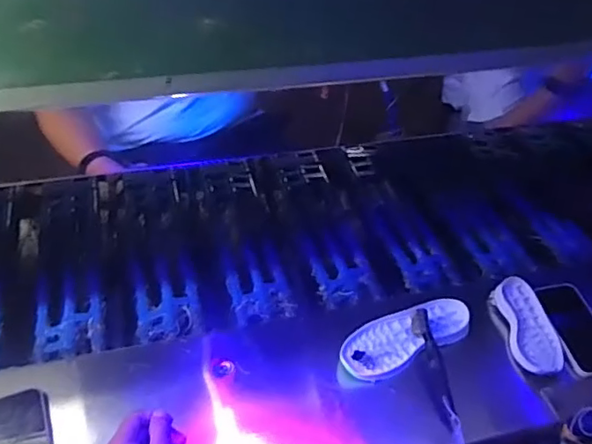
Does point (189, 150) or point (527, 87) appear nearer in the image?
point (527, 87)

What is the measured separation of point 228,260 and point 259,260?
5.3 centimetres

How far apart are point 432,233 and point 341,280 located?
22.8 centimetres

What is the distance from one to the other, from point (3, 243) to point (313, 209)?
559 millimetres

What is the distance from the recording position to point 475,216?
1.097 meters

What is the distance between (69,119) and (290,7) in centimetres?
48.8

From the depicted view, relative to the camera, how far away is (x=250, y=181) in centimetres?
112.7

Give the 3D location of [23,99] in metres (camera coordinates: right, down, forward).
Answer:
(-0.265, -0.119, 0.564)

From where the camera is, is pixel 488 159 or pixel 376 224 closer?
pixel 376 224

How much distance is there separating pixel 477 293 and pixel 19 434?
2.257 feet

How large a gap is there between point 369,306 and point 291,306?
12.4cm

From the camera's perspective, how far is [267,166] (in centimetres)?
115.1

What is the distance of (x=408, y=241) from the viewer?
3.343 ft

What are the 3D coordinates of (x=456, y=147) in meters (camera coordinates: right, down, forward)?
(0.377, -0.173, 1.306)

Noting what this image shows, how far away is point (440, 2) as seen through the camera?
1.062 meters

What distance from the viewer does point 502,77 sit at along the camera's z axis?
1120 mm

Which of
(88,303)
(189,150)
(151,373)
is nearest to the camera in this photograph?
(151,373)

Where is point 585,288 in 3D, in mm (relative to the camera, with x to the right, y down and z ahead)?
(477, 110, 899)

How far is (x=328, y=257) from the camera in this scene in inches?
38.22

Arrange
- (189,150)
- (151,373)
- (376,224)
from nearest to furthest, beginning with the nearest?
(151,373) → (376,224) → (189,150)

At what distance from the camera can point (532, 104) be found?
108.4cm

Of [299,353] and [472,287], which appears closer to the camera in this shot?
[299,353]

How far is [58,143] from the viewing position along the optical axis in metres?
1.118
